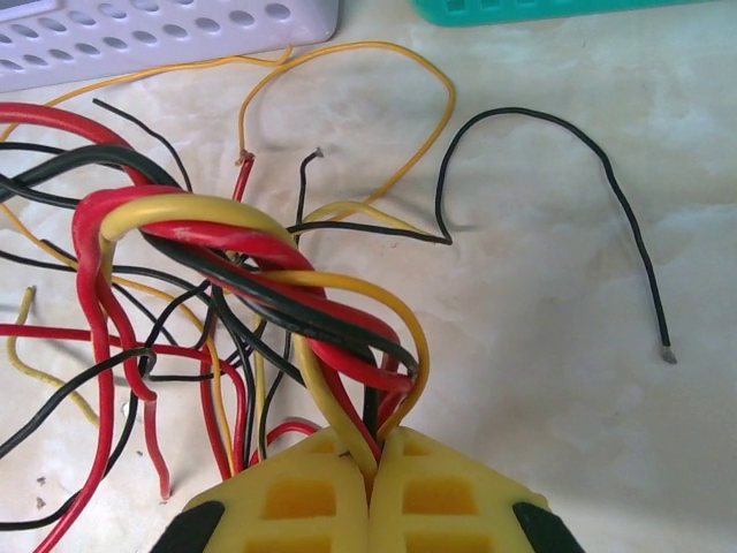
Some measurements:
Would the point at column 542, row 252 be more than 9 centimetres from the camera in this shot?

yes

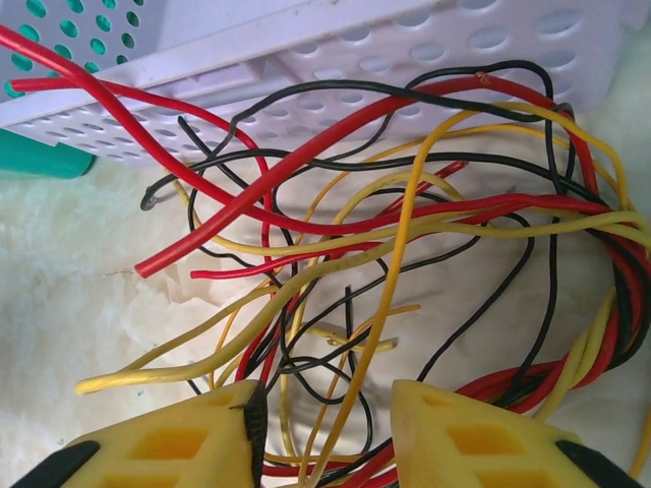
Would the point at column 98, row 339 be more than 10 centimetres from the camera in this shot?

yes

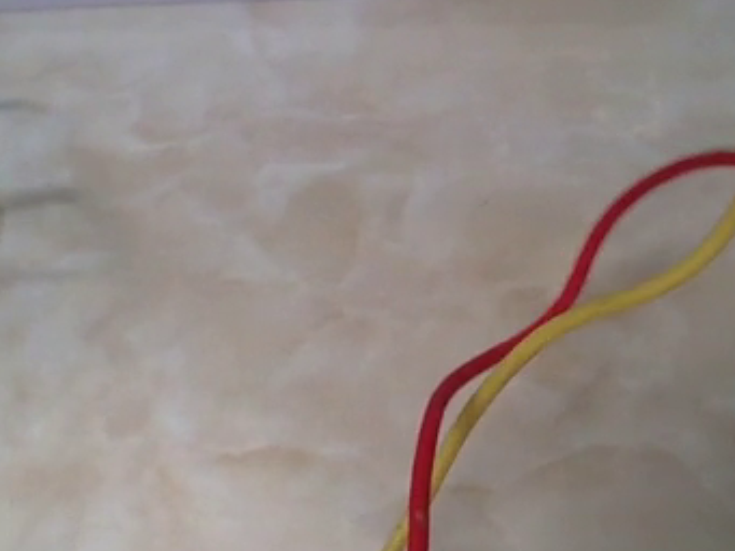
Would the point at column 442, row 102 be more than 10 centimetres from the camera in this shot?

yes

